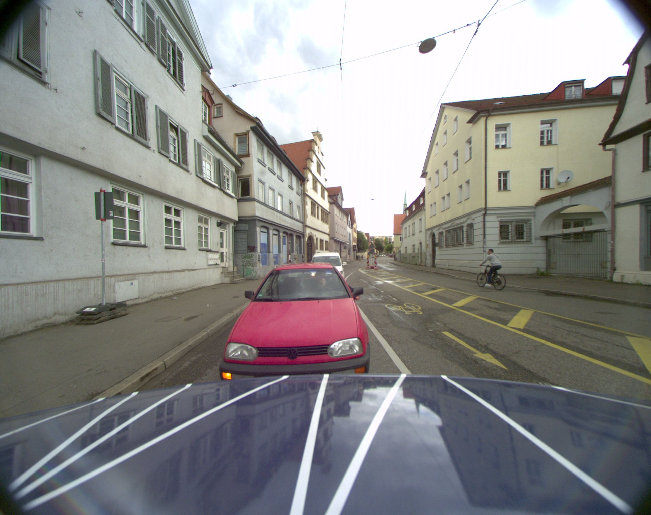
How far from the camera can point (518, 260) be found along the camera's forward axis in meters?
15.3

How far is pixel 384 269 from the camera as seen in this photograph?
2545cm

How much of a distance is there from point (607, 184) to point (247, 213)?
18619 millimetres

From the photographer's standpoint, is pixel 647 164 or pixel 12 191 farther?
pixel 647 164

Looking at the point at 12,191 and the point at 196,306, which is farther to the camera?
the point at 196,306

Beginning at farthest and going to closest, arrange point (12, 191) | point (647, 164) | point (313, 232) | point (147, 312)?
point (313, 232)
point (647, 164)
point (147, 312)
point (12, 191)

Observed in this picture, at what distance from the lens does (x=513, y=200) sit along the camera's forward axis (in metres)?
15.1

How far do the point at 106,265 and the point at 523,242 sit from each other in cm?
2135

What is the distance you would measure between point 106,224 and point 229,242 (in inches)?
316

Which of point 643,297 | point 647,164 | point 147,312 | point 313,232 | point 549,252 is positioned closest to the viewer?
point 147,312

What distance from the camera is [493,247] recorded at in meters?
15.5

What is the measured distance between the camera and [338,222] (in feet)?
133

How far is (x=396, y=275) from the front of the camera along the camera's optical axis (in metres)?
18.4

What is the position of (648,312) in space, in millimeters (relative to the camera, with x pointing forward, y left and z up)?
(6397, -9010, -1476)

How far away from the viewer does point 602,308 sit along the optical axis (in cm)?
706

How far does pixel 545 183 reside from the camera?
15.0m

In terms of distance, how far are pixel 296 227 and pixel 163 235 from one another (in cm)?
1407

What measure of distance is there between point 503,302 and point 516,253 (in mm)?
10327

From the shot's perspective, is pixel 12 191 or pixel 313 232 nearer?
pixel 12 191

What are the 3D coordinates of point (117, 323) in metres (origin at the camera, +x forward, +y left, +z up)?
(5.41, 4.96, -1.51)

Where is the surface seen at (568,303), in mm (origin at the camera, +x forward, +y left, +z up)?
(7667, -8111, -1469)

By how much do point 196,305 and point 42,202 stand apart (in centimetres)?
416

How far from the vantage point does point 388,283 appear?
1322 cm
